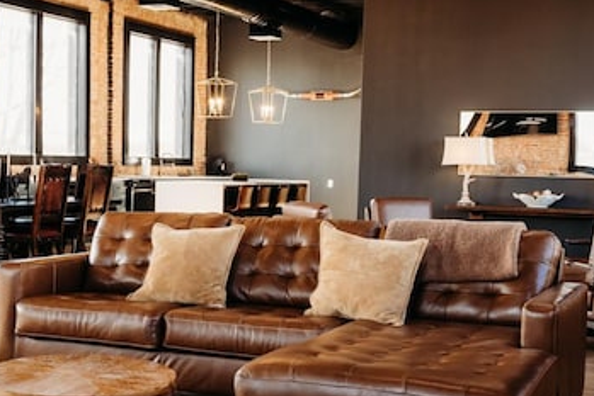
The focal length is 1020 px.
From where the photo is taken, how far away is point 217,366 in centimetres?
465

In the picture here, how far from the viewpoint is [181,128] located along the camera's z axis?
16.5 m

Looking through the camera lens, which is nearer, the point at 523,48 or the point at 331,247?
the point at 331,247

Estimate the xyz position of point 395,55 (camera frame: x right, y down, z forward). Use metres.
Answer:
(0.99, -1.45, 10.58)

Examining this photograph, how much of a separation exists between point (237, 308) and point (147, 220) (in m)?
0.90

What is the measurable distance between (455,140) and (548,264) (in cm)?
516

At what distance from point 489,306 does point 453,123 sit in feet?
18.9

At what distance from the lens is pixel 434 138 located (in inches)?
412

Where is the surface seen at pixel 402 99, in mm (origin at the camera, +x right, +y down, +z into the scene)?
(1062, -998, 10566)

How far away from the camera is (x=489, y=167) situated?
34.0ft

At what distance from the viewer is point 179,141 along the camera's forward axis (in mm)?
16434

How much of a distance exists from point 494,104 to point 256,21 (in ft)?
14.3

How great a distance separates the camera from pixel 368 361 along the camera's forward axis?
148 inches

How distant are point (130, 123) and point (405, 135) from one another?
574cm

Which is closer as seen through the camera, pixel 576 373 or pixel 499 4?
pixel 576 373

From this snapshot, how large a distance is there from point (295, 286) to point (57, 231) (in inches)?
215

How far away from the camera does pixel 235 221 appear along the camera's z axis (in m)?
5.57

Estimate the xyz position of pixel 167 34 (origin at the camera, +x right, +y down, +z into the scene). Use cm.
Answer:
(-200, -253, 1578)

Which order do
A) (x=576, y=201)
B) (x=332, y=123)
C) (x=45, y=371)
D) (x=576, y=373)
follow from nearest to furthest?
1. (x=45, y=371)
2. (x=576, y=373)
3. (x=576, y=201)
4. (x=332, y=123)

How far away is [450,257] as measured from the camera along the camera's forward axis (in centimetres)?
498

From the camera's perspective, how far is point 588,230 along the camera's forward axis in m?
10.0

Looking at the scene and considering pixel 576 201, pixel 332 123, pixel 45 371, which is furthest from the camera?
pixel 332 123

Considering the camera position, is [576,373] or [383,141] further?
[383,141]
